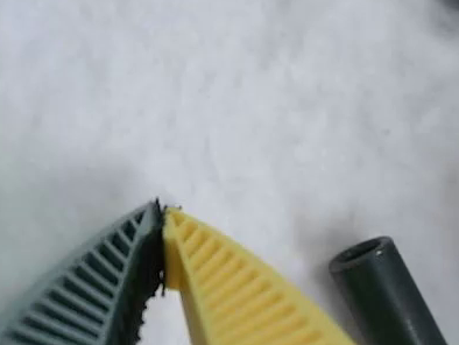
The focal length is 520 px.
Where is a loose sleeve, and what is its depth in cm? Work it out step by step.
Pixel: (393, 314)
Opposite edges: (361, 332), (423, 300)
Apparent size = sqrt((423 - 361)^2 + (332 - 300)^2) = 70 px
Real size: about 1.7 cm
Depth = focal length * real size / apparent size = 520 * 1.7 / 70 = 12.6 cm
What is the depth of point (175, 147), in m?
0.146
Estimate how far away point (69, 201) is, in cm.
14.2
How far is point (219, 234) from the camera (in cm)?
11.5
